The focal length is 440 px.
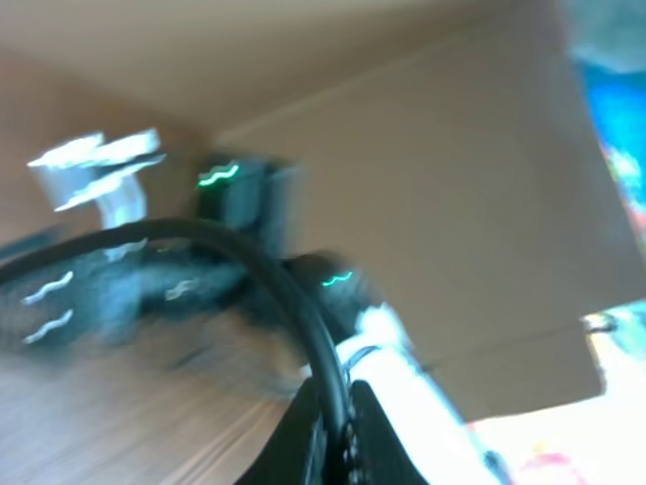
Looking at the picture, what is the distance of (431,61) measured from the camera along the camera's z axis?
0.880 metres

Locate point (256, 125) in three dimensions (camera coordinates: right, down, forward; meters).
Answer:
(-0.152, -0.267, 1.009)

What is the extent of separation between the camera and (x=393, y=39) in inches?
33.00

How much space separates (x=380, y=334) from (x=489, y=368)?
0.661 metres

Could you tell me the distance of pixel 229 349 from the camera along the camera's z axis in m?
0.845

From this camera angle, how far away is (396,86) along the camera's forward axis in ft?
2.966

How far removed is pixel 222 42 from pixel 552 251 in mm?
699

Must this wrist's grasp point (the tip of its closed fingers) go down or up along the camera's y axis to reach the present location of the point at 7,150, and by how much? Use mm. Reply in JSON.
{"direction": "up", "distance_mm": 148}

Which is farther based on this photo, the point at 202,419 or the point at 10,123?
the point at 202,419

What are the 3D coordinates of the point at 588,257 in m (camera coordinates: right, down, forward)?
(0.499, 0.029, 0.795)

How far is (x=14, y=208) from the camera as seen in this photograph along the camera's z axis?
1.757 ft

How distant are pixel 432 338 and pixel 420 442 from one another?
604mm

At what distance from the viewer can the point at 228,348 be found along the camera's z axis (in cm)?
84.7

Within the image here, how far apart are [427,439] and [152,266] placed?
0.755 feet

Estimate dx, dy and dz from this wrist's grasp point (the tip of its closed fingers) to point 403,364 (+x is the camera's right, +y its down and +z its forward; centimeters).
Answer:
(5.6, 5.5, 22.3)

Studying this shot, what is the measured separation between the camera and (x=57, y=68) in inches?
25.75

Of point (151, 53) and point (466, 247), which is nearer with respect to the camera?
point (151, 53)

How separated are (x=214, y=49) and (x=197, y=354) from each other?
1.681 ft

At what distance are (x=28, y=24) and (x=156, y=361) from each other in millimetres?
481

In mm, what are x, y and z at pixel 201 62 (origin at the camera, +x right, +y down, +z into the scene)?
(-206, -305, 747)

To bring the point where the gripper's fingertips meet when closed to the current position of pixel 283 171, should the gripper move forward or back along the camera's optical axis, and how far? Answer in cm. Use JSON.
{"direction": "forward", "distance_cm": 21.6}

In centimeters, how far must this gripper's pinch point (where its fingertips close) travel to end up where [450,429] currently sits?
26.1

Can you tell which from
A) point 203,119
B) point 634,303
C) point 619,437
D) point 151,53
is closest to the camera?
point 151,53

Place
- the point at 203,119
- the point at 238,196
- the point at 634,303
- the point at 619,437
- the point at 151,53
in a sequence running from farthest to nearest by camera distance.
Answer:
the point at 619,437
the point at 203,119
the point at 634,303
the point at 151,53
the point at 238,196

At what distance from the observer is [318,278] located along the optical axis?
0.310 metres

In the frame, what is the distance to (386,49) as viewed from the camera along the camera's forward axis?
864 mm

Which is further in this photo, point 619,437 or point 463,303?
point 619,437
